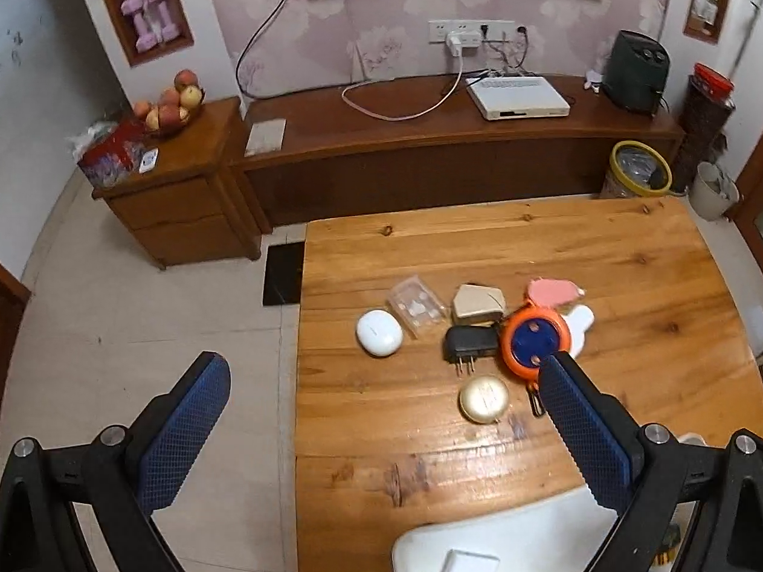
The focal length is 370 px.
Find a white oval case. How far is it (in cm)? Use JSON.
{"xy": [380, 333], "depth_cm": 38.5}
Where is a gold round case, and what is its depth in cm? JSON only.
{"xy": [484, 398], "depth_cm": 33.9}
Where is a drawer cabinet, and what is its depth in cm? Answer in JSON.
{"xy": [180, 202], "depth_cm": 102.6}
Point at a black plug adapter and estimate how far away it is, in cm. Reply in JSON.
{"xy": [466, 344], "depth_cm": 36.7}
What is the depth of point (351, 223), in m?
0.51
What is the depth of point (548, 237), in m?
0.47
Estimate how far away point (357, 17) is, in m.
1.08
